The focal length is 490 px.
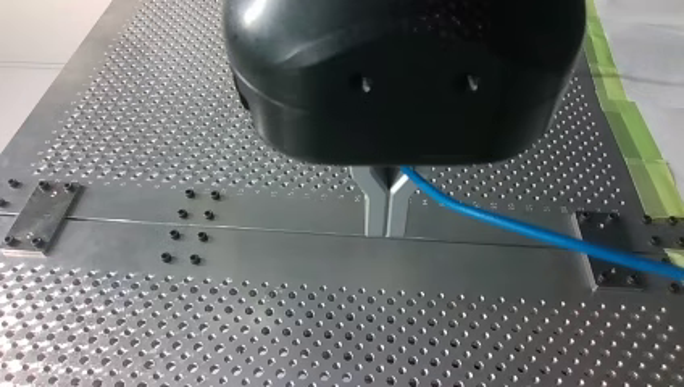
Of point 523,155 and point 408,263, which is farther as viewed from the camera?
point 523,155

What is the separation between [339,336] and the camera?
467 millimetres

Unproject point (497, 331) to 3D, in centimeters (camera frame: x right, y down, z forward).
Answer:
(14.4, 11.8, 47.3)

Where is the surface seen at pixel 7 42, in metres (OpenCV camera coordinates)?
(-1.205, -0.589, 1.730)

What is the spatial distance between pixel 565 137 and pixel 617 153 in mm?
65

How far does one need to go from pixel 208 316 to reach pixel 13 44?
177.4 centimetres

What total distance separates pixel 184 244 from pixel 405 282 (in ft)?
0.791

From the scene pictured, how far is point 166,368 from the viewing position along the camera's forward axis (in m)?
0.447

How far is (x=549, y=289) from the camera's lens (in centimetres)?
50.2

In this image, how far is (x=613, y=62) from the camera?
765 millimetres

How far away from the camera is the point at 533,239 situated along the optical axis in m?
0.544

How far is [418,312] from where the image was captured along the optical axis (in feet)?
1.590

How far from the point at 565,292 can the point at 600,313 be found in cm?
3.7

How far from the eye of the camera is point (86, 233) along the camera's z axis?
54.0 centimetres

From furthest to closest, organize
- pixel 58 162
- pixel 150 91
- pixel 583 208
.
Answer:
pixel 150 91 → pixel 58 162 → pixel 583 208

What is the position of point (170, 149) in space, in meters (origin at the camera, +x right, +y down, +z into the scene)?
(-0.226, -0.076, 0.627)

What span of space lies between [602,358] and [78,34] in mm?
1853

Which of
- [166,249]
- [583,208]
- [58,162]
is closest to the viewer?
[166,249]

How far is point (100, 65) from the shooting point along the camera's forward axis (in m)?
0.738

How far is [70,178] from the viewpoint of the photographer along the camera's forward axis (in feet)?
1.940

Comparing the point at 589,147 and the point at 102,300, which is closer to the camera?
the point at 102,300

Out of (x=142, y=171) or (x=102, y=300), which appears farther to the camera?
(x=142, y=171)

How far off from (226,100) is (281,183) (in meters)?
0.181
